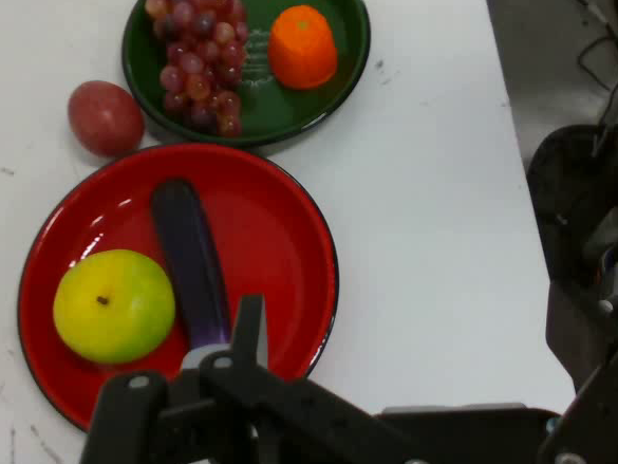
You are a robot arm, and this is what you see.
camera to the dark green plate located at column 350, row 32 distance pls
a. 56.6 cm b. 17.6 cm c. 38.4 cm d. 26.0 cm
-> a. 56.6 cm
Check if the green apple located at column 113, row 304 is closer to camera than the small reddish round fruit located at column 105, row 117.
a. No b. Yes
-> b. Yes
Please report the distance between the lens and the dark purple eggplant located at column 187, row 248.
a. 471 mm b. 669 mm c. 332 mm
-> a. 471 mm
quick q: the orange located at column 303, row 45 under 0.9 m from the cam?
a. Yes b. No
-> a. Yes
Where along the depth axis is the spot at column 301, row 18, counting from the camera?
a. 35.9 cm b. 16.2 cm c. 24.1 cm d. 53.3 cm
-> d. 53.3 cm
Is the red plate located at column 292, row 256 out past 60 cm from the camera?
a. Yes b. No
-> b. No
